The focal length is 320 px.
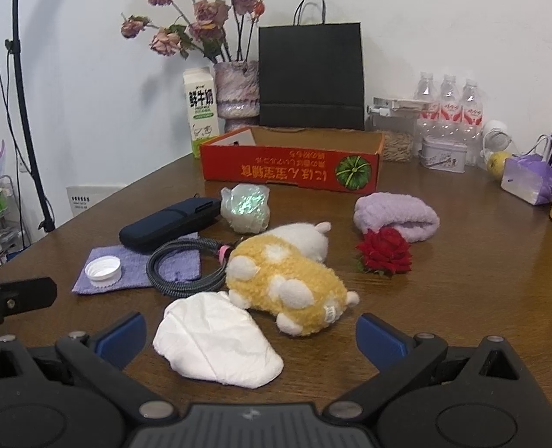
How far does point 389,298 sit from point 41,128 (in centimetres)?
153.7

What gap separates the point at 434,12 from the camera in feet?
2.010

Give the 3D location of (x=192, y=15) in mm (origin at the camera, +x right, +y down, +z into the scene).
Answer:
(-236, -626, 789)

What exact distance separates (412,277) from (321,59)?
560 millimetres

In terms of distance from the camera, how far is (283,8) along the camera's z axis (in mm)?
722

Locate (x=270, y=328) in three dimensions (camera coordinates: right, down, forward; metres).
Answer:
(-0.004, 0.084, 0.250)

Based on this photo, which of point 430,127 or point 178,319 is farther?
point 430,127

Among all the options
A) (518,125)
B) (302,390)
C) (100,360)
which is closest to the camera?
(100,360)

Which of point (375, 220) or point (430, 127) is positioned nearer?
point (375, 220)

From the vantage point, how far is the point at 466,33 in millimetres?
608

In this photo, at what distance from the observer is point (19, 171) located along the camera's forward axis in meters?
1.296

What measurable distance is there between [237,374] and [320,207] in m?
0.317

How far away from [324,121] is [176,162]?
1.225 feet

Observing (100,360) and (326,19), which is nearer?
(100,360)

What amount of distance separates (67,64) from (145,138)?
1.677 feet

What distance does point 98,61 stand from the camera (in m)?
0.927

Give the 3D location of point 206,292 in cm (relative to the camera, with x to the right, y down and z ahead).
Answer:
(-6.2, 6.1, 27.7)

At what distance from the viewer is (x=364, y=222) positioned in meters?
0.364

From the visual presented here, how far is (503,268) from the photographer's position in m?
0.307

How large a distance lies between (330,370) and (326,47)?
2.208 ft

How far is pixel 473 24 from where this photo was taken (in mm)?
590

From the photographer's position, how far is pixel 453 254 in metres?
0.341

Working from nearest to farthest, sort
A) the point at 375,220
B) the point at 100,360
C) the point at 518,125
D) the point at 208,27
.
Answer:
1. the point at 100,360
2. the point at 375,220
3. the point at 208,27
4. the point at 518,125
